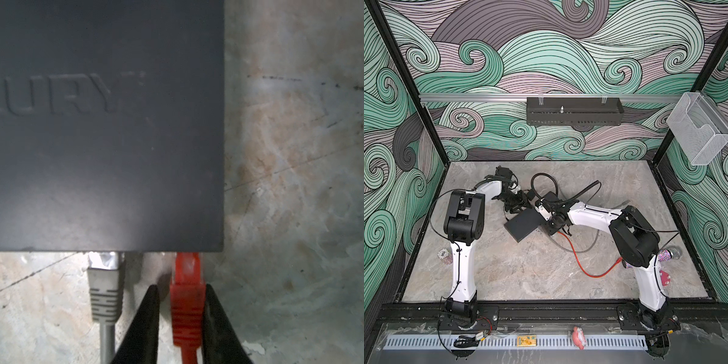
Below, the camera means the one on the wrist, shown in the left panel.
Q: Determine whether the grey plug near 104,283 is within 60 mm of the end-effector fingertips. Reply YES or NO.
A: YES
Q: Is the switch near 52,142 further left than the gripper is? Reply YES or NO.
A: YES
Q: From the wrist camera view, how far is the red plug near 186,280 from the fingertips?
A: The red plug near 186,280 is located 2 cm from the end effector's fingertips.
